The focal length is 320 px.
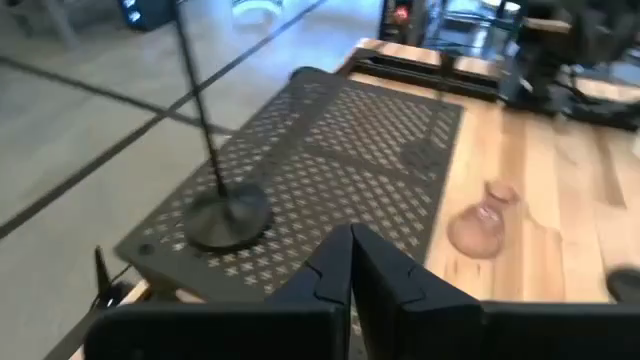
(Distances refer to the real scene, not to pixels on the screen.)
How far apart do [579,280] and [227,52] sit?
115.91 inches

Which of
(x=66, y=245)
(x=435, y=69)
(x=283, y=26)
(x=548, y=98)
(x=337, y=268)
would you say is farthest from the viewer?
(x=283, y=26)

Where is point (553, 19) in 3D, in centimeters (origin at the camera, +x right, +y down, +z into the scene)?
(32.1, -22.7, 44.4)

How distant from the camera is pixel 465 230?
1.371 feet

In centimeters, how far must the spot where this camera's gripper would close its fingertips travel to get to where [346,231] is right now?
1.3

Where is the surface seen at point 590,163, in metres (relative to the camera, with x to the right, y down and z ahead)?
(0.457, -0.034, 0.546)

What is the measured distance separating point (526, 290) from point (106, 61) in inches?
130.87

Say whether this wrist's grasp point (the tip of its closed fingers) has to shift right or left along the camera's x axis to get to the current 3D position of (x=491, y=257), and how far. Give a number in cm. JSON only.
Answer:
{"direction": "right", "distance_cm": 20.9}

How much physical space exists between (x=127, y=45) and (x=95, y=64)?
39.9cm

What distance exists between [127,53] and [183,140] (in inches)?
59.89

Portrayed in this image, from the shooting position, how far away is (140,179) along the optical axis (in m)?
1.71

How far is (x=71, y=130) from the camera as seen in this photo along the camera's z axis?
2027mm

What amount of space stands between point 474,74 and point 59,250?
1.71 meters

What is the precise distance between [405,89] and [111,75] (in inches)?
105.77

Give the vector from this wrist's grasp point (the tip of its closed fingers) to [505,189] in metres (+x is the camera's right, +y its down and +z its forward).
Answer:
(0.200, -0.012, 0.259)

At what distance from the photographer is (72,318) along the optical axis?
46.40 inches

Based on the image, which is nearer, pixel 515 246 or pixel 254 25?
pixel 515 246

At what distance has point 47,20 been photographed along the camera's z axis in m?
3.15

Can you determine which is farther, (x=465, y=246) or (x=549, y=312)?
(x=465, y=246)

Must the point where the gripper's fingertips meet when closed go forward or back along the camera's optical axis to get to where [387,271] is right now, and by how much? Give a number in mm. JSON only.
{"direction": "back", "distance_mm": 39}

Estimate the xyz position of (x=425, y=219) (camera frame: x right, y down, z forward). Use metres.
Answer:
(0.090, 0.032, 0.283)

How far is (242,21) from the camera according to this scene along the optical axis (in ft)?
10.93

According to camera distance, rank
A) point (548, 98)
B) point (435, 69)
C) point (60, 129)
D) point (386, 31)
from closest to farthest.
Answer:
point (548, 98), point (435, 69), point (60, 129), point (386, 31)

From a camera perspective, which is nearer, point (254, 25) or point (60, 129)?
point (60, 129)

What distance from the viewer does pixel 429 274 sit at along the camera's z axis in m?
0.07

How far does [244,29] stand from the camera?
3178 millimetres

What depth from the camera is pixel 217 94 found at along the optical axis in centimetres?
231.4
